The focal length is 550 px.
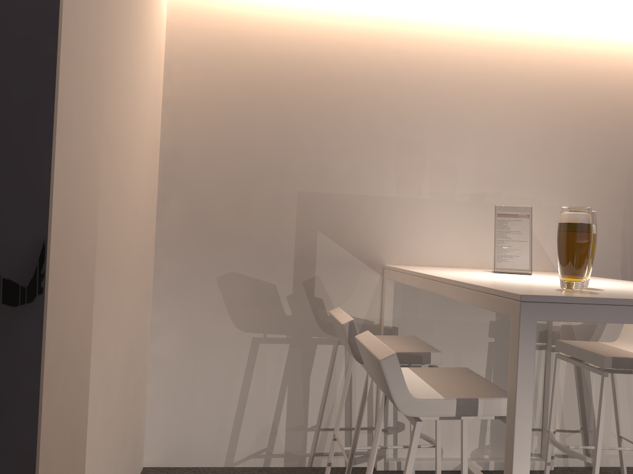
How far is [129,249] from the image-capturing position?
2.22 meters

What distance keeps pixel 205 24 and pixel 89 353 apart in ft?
6.06

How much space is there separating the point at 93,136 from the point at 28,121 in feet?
1.09

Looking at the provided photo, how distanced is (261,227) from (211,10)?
115cm

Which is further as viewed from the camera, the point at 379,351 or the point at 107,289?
the point at 107,289

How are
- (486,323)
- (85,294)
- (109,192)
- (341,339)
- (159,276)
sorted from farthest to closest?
(486,323), (159,276), (341,339), (109,192), (85,294)

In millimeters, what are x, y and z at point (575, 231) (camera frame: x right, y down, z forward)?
(796, -18, 1682)

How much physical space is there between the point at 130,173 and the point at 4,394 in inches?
42.2

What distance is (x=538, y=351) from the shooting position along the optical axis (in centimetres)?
306

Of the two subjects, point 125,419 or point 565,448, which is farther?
point 565,448

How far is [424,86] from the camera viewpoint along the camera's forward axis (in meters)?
2.97

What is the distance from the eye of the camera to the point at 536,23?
10.0ft

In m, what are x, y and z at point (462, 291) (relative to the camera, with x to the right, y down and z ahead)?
(0.50, 0.18, 1.86)

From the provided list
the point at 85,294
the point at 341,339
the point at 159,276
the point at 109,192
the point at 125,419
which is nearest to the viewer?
the point at 85,294

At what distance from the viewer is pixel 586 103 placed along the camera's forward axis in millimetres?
3086

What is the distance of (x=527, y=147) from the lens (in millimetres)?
3045

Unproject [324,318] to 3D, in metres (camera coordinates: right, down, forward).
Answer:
(0.04, 0.43, 2.91)

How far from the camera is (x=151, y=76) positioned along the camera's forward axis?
2.50 metres

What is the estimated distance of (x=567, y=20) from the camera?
307 centimetres

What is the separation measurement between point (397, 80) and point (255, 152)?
33.8 inches

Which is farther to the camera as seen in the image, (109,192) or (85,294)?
(109,192)

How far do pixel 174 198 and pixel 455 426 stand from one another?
6.38 feet

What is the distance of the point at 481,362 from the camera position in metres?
3.02
